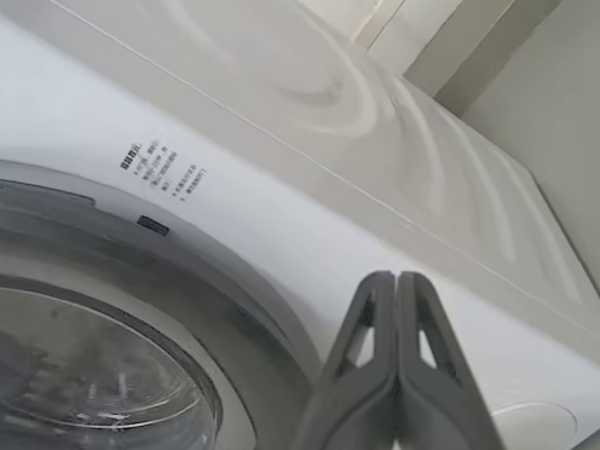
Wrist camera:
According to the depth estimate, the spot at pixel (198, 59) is 0.435 m from the camera.
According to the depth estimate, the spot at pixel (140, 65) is 0.382 m from the camera.
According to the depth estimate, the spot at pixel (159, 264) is 0.380 m from the camera.
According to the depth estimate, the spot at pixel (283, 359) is 0.409 m from the camera.
